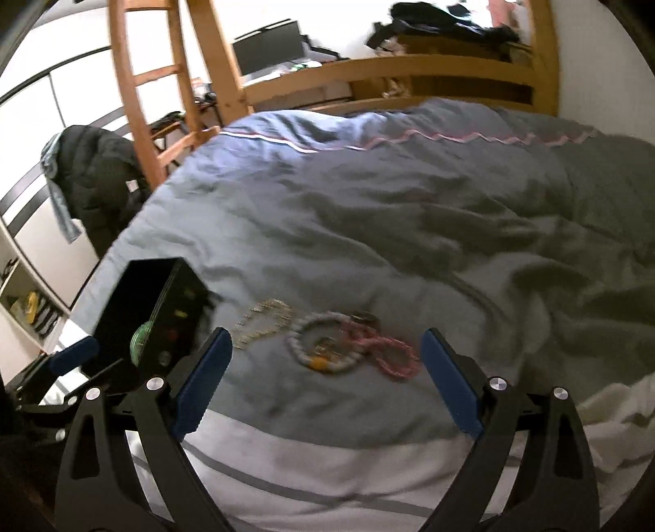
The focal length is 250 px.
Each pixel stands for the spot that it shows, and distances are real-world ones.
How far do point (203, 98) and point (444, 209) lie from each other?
187.2 cm

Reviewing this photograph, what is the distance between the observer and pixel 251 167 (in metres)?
0.455

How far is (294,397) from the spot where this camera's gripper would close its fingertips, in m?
0.101

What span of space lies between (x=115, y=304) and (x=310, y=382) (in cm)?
26.9

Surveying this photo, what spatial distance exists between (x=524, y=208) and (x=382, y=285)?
23.2 cm

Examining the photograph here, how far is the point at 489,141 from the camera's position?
36.1 centimetres

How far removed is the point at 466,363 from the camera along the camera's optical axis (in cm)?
7.7

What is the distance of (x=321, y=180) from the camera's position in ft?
1.275

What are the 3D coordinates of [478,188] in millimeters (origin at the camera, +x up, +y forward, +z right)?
(100, 278, 196)

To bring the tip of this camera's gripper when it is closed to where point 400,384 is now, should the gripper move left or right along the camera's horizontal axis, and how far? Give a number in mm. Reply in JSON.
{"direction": "right", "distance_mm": 57}

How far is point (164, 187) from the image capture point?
1.356 ft

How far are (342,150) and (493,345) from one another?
0.426 m

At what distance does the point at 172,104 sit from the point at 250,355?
256.3 centimetres

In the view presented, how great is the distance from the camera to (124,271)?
262 mm

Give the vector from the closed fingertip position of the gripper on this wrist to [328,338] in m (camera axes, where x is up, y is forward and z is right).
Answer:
(-0.031, 0.097, 0.000)

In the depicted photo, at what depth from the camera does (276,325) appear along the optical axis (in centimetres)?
24.6

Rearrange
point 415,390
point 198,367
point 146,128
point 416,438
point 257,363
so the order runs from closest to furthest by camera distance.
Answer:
point 198,367 → point 416,438 → point 415,390 → point 257,363 → point 146,128

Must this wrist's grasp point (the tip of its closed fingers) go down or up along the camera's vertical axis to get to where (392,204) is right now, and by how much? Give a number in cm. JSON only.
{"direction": "up", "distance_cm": 10.6}

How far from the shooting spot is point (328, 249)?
11.31 inches

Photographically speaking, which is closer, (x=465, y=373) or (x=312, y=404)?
(x=465, y=373)

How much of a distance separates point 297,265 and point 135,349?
0.768 feet

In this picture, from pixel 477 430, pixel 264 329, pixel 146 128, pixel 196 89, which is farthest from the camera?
pixel 196 89

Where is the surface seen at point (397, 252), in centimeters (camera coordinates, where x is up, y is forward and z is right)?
(1.2, 26.4, 7.5)

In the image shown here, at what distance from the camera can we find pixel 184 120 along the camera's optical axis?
4.393 ft

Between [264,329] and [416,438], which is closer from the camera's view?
[416,438]

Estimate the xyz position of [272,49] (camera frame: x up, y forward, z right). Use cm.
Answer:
(151.3, 127.1, -39.3)
